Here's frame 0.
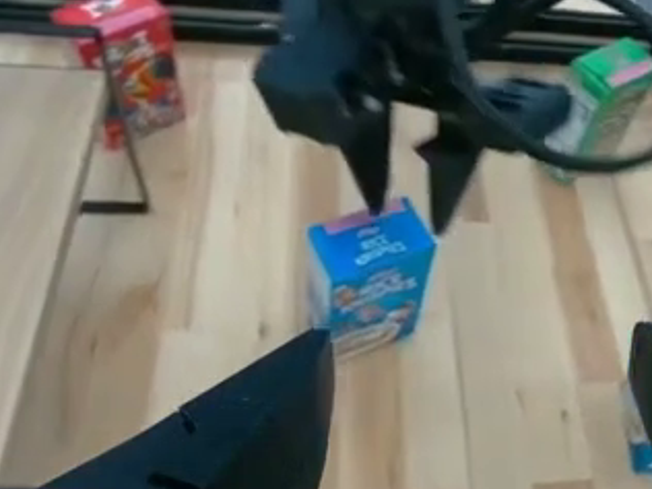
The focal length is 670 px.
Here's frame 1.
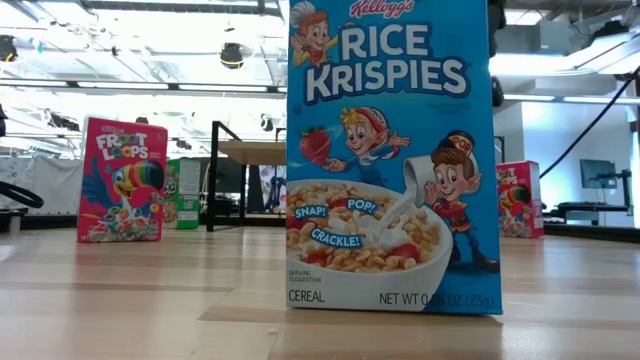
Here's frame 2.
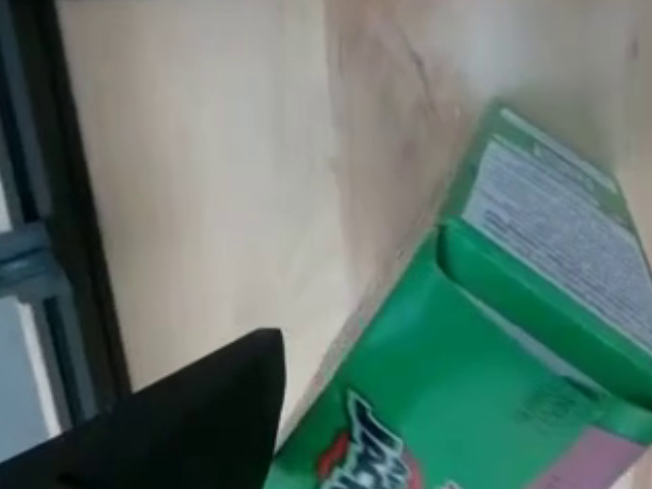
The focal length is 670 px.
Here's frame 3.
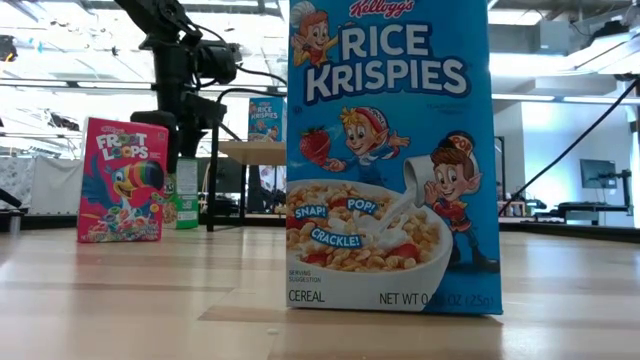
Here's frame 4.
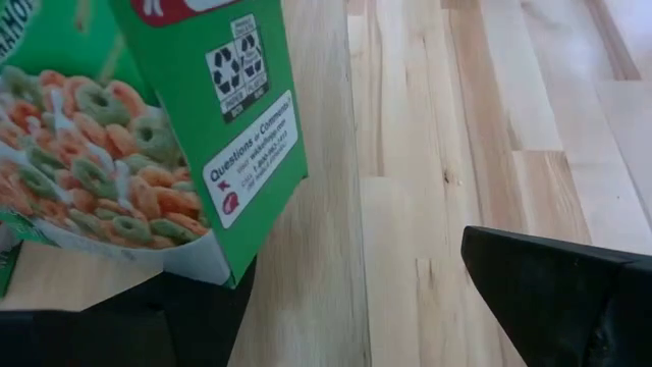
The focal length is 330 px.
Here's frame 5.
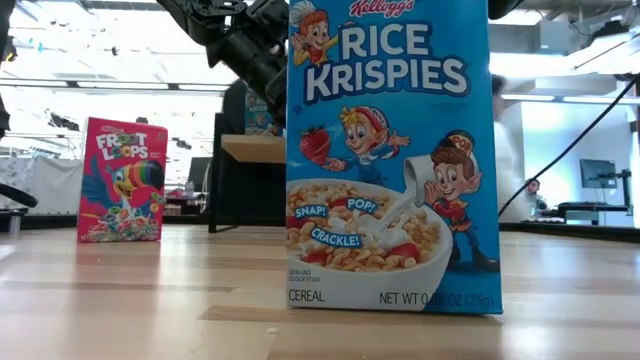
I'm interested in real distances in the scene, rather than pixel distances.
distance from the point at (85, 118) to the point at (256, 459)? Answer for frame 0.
394 millimeters

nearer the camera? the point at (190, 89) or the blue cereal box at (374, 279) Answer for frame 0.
The blue cereal box at (374, 279)

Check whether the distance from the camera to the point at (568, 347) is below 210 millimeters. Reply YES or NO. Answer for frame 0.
NO

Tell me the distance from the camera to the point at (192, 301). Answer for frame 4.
68 millimeters

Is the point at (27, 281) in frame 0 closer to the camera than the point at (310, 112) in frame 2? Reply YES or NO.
NO

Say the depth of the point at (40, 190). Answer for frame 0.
396 millimeters

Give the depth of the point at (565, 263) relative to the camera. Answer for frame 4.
68 millimeters

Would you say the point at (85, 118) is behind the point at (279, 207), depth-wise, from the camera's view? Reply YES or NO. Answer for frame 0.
NO

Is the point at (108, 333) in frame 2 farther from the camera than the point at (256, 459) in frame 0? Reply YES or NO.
YES

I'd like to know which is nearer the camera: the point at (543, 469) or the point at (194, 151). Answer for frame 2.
The point at (543, 469)

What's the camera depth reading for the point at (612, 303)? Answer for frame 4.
56 millimeters

